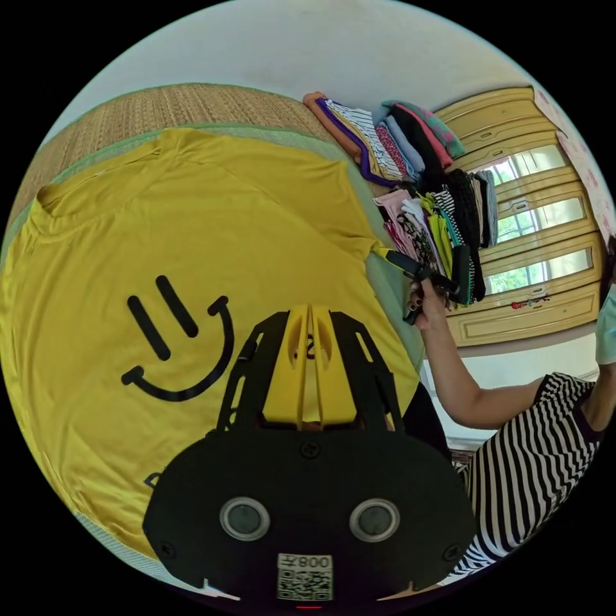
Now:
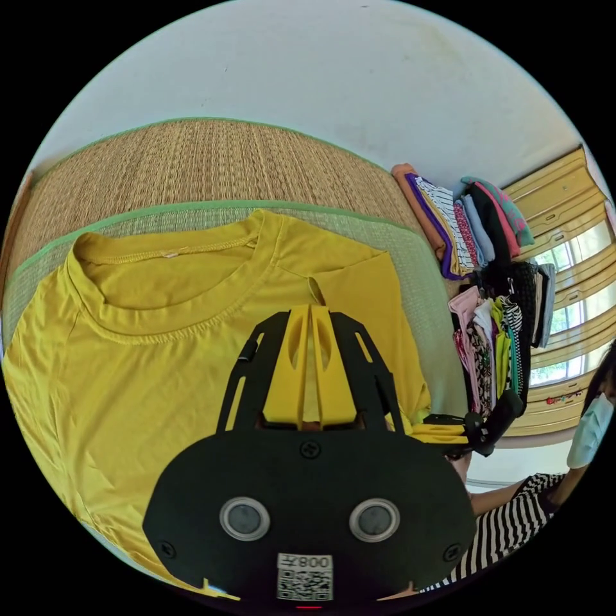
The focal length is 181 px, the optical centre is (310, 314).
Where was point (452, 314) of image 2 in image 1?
[379, 207]
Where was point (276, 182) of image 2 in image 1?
[180, 116]
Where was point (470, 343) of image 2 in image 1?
[404, 232]
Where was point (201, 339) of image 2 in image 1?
[118, 214]
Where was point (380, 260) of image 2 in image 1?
[280, 153]
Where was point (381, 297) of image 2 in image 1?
[282, 176]
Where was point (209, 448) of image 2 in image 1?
on the gripper
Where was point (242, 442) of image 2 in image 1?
on the gripper
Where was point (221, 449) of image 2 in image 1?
on the gripper
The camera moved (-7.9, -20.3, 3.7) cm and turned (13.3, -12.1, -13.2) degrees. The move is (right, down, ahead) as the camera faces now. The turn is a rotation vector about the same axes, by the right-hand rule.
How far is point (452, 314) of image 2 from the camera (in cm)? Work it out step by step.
Match in image 1: (379, 207)
Lens distortion: too large to triangulate
Depth by eye ~ 61.6 cm
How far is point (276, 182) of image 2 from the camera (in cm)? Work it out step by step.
Match in image 1: (180, 116)
Lens distortion: too large to triangulate
Depth by eye ~ 33.1 cm
